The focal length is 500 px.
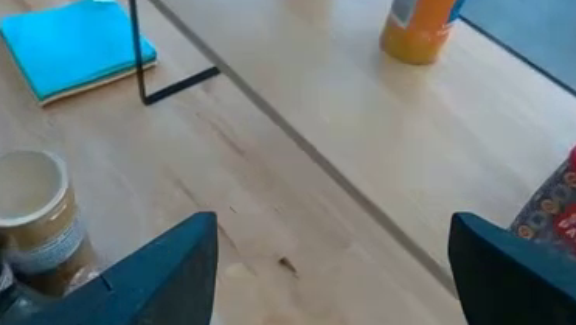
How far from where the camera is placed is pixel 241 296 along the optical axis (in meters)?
0.396

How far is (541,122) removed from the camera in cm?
34.7

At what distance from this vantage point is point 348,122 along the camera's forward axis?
0.323m

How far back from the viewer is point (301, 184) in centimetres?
47.2

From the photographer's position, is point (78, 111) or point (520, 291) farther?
point (78, 111)

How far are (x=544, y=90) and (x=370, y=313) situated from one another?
0.707 ft

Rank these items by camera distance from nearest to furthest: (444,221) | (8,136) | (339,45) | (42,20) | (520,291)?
(520,291)
(444,221)
(339,45)
(8,136)
(42,20)

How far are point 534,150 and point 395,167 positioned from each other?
0.332 feet

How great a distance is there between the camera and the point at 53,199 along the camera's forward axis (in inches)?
11.80

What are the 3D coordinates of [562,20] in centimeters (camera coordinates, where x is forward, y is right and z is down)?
(222.9, 123.7, -63.5)

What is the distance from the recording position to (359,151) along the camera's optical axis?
12.18 inches

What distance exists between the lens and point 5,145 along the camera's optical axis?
454 millimetres

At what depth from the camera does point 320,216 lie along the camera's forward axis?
1.486ft

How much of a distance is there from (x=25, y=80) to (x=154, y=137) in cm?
15.2

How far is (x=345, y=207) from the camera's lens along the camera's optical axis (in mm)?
463

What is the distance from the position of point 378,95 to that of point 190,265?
0.276 metres

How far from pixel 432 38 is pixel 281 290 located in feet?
0.733

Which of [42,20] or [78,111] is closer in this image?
[78,111]

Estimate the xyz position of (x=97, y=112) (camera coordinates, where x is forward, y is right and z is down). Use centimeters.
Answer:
(49.3, -18.8, -4.9)

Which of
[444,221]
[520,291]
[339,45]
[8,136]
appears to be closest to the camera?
[520,291]

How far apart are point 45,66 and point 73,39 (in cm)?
4.7

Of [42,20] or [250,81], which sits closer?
[250,81]

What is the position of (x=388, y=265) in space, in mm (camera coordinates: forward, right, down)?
(432, 86, 87)
